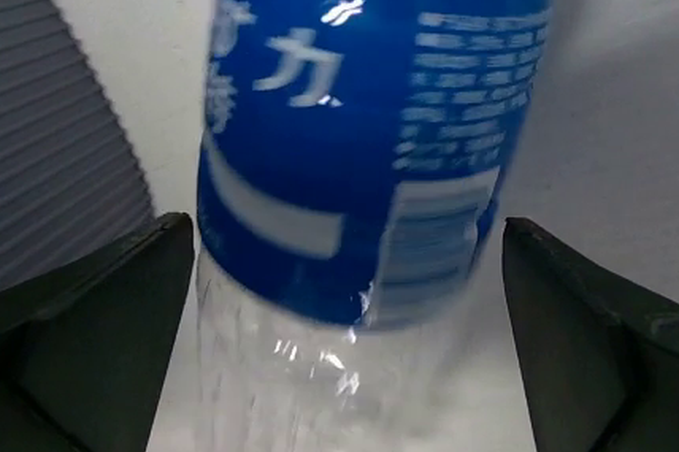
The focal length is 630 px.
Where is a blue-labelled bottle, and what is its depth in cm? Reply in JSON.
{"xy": [381, 32], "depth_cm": 9.2}
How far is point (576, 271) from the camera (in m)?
0.104
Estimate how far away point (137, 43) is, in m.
0.187
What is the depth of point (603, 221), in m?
0.157
